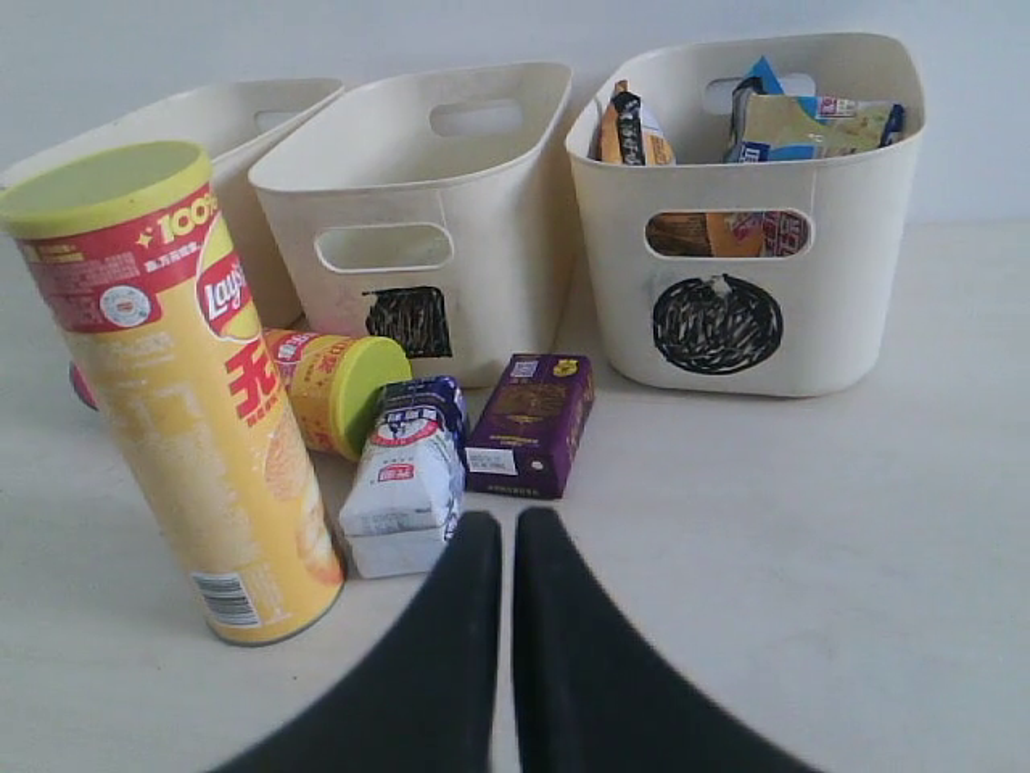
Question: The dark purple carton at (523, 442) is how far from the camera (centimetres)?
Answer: 40.0 centimetres

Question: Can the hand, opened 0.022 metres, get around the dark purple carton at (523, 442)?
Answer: Nope

